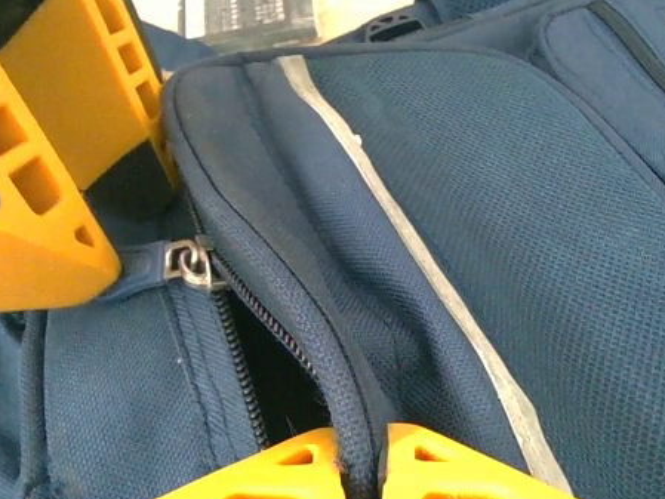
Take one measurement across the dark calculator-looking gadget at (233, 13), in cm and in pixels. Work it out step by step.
Actual size ~ 8.5 cm
Opposite edges: (178, 19), (313, 6)
Apparent size = sqrt((313 - 178)**2 + (19 - 6)**2) = 136 px
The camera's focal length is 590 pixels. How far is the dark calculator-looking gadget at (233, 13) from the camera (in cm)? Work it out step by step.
Distance from the camera = focal length * actual size / apparent size = 590 * 8.5 / 136 = 36.9 cm
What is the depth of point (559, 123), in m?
0.201
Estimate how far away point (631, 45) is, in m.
0.239
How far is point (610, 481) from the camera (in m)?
0.144
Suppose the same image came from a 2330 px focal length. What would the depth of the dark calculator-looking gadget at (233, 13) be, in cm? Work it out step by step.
Distance from the camera = focal length * actual size / apparent size = 2330 * 8.5 / 136 = 145.6 cm
